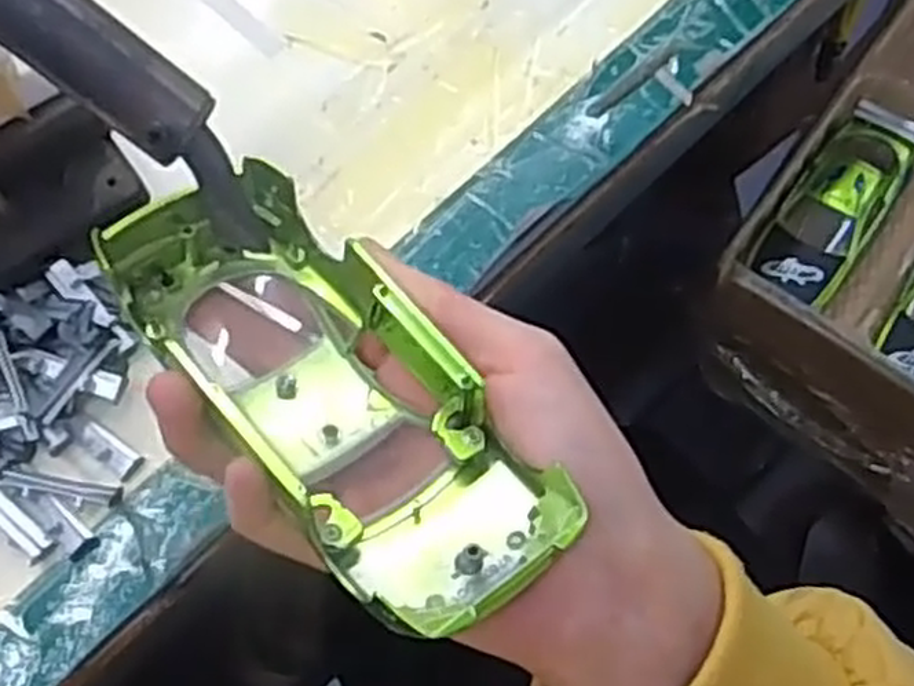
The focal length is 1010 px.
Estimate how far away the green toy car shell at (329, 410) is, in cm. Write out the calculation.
Opposite edges: (164, 199), (515, 600)
True size ≈ 13.1 cm
Apparent size = √((515 - 164)² + (600 - 199)²) = 533 px
Distance = focal length × true size / apparent size = 1010 × 13.1 / 533 = 24.8 cm
